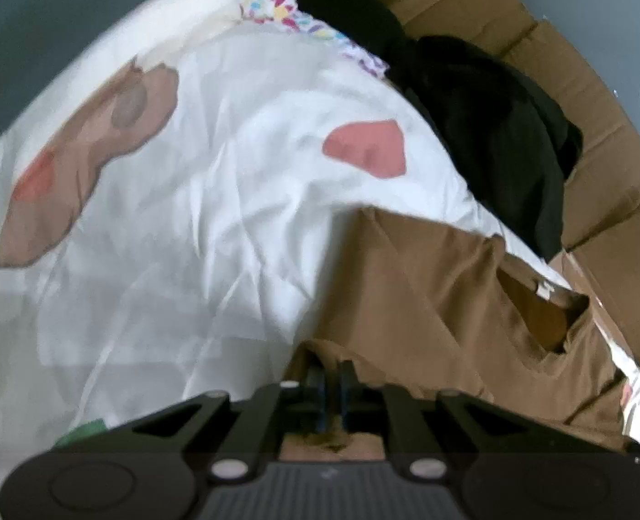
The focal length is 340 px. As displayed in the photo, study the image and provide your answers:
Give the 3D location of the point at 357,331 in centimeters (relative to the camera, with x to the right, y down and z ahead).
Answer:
(2.1, 4.1, 19.2)

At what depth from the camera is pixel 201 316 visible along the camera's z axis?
0.188 m

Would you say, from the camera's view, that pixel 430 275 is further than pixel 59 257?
Yes

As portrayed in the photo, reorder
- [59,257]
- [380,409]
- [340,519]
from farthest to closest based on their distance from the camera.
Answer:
[59,257] → [380,409] → [340,519]

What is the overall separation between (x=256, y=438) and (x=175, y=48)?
0.237m

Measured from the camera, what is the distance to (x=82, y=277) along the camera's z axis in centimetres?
17.1

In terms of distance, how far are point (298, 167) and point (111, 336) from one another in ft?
0.502

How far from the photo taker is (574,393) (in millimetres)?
299

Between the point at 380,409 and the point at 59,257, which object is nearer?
the point at 380,409

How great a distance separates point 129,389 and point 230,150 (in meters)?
0.152

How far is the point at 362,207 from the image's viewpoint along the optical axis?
21.8 centimetres

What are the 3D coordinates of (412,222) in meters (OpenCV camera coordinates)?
(0.066, -0.027, 0.234)

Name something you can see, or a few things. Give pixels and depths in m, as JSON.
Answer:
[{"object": "black garment", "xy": [492, 136], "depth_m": 0.295}]

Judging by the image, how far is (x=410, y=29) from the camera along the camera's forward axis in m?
0.372

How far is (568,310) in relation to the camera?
1.120ft

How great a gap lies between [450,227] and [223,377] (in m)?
0.212

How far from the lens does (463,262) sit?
0.277 metres

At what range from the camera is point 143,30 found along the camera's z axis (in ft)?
0.533
